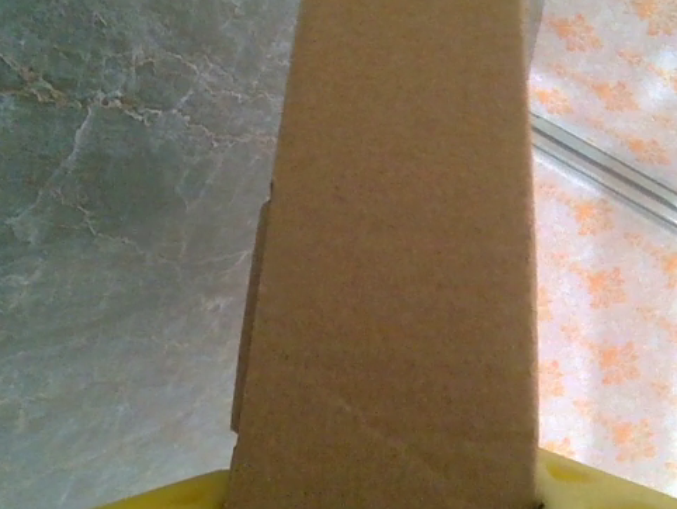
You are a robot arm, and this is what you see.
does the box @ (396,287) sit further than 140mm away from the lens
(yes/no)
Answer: no
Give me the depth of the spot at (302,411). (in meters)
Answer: 0.070m
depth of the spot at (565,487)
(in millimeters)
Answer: 74mm
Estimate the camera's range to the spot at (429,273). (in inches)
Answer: 2.9in
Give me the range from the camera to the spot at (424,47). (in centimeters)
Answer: 8.6cm
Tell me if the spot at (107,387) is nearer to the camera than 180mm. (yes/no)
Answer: no
